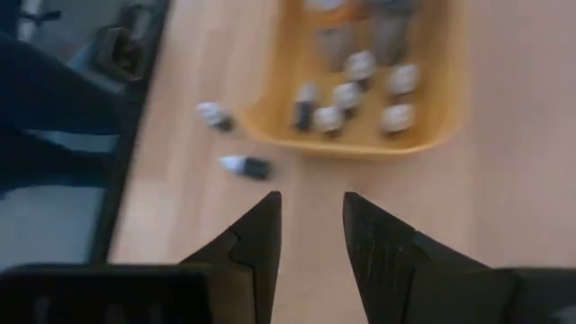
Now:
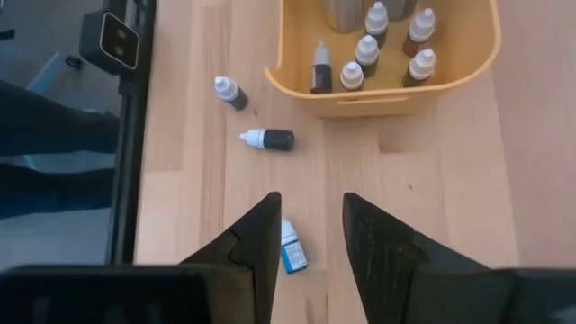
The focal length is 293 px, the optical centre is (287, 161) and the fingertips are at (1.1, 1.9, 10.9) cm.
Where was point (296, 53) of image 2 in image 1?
[281, 90]
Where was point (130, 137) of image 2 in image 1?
[125, 142]
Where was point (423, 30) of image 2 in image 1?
[402, 84]
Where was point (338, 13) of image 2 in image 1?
[326, 56]
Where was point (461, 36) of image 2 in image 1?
[434, 98]
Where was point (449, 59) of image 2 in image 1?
[423, 117]
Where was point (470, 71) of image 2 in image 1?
[431, 138]
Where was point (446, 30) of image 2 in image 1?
[428, 86]
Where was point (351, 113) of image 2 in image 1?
[327, 155]
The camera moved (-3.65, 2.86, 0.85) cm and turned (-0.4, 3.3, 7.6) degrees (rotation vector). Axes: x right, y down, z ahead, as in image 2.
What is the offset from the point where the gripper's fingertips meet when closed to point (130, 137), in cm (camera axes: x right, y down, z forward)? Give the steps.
In image 1: (125, 142)
Lens distortion: small
With the camera's turn undone = (125, 142) rotated by (0.4, -3.3, -7.6) degrees = (101, 163)
Shift in x = 101 - 130 = -29 px
Pixels from centre = 101 - 287 = -186 px
Depth = (focal length * move right - pixels from centre * move ahead) / shift = (293 * (-3.65) - (-186) * 0.85) / (-29) = (-1069.45 - (-158.1)) / (-29) = -911.35 / (-29) = 31.4 cm
Right of the camera ~ -17.0 cm
Down from the camera ~ -2.7 cm
From the fingertips = (right, down, depth) - fingertips = (-17.0, -2.7, 31.4) - (1.1, 1.9, 10.9) = (-18.1, -4.6, 20.5) cm
If I closed now, would that point be between the fingertips? no
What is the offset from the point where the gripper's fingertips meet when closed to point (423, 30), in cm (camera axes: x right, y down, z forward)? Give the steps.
In image 1: (402, 84)
Lens distortion: small
With the camera's turn undone = (402, 84) rotated by (0.4, -3.3, -7.6) degrees = (372, 70)
Shift in x = 372 - 423 = -51 px
Pixels from centre = 372 - 287 = 85 px
Depth = (focal length * move right - pixels from centre * move ahead) / shift = (293 * (-3.65) - 85 * 0.85) / (-51) = (-1069.45 - 72.25) / (-51) = -1141.7 / (-51) = 22.4 cm
Right of the camera ~ 10.5 cm
Down from the camera ~ -10.2 cm
From the fingertips = (right, down, depth) - fingertips = (10.5, -10.2, 22.4) - (1.1, 1.9, 10.9) = (9.4, -12.1, 11.5) cm
If I closed now, would that point be between the fingertips? no
